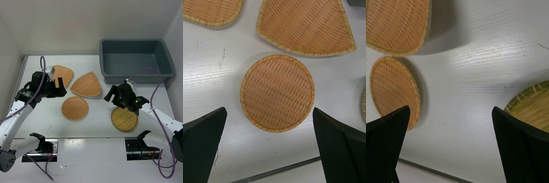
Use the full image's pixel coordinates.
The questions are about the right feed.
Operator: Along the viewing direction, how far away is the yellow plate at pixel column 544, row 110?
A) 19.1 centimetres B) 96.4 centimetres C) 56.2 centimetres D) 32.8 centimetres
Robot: A
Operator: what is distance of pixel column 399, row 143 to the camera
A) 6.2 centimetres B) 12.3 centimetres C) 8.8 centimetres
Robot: B
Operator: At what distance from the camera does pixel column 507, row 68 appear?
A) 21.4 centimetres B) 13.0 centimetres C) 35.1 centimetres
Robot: A
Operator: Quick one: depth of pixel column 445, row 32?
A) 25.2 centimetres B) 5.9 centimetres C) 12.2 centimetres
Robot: A
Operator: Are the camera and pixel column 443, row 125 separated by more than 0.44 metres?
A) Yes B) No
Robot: B
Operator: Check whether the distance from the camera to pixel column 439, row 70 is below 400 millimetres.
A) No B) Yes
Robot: B
